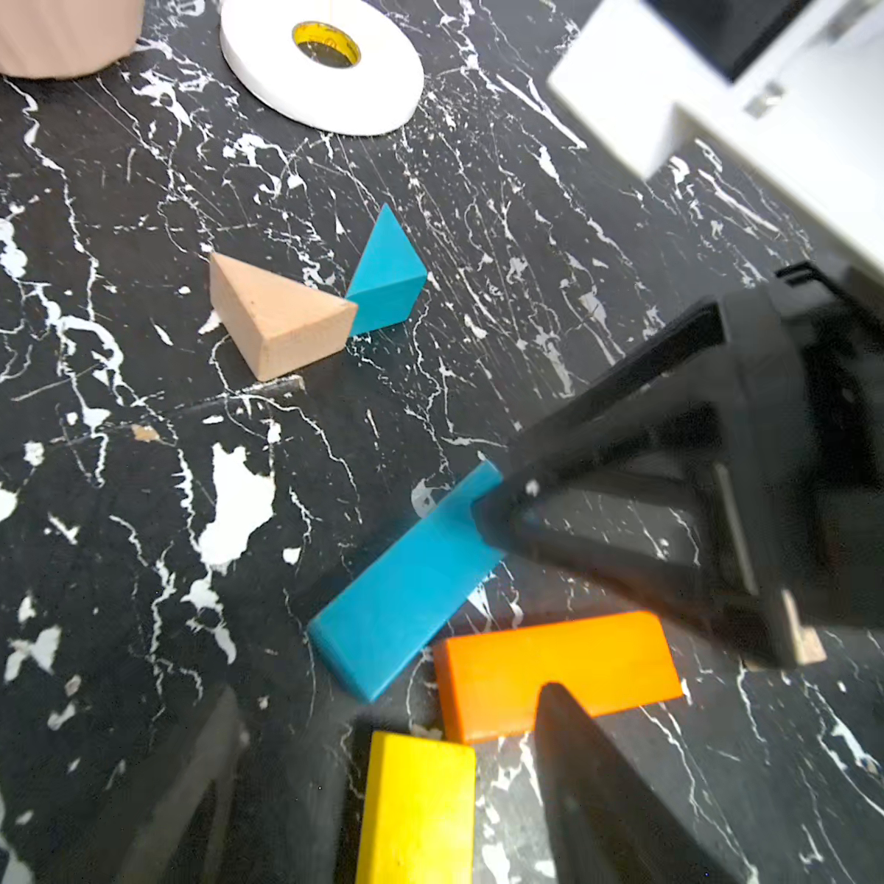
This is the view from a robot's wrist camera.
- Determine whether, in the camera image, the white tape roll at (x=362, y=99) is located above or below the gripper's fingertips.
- In the camera image, the white tape roll at (x=362, y=99) is above the gripper's fingertips.
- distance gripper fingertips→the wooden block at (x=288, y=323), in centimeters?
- About 12 cm straight-line.
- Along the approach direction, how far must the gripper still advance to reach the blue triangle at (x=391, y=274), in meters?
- It's 0.14 m.
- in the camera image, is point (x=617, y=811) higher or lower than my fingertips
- Point (x=617, y=811) is lower in the camera image.
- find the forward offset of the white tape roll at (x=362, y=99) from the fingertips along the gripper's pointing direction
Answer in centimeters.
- Looks like 26 cm.
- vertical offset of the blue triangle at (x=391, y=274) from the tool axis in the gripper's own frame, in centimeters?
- The up/down offset of the blue triangle at (x=391, y=274) from the tool axis, in gripper coordinates, is 5 cm up.
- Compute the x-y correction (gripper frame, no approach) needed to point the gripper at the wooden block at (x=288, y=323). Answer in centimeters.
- To center the wooden block at (x=288, y=323) on the tool axis, the gripper moves 4 cm left and 4 cm up.
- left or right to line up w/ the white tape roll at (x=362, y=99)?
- I'm going with left.
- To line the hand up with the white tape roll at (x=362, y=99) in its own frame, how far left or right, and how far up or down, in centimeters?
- Move the gripper 1 cm left and 12 cm up.
